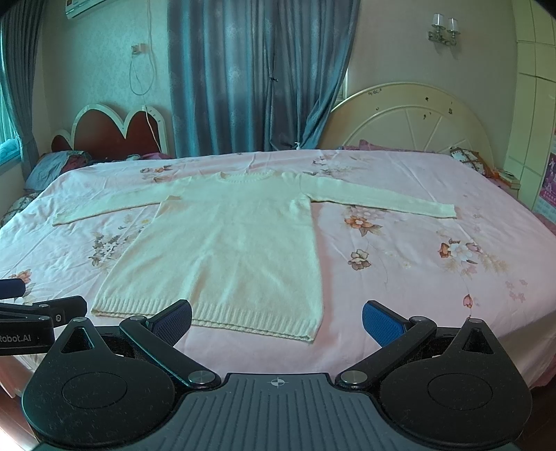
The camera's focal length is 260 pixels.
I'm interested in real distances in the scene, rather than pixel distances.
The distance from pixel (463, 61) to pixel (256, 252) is 257.8 cm.
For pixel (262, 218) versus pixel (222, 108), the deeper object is pixel (222, 108).
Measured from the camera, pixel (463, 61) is 146.2 cm away.
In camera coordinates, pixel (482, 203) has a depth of 60.1 cm.
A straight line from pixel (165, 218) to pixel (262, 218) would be 23.0 cm long.
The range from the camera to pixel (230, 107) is 180.1 cm.
